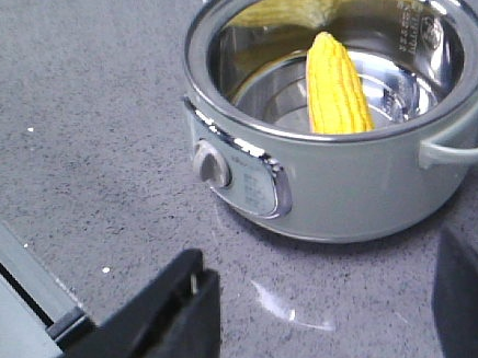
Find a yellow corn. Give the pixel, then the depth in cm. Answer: (334, 90), 43.9 centimetres
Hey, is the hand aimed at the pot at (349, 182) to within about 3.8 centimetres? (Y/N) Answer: N.
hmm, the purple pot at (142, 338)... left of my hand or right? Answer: I don't see any purple pot in this image.
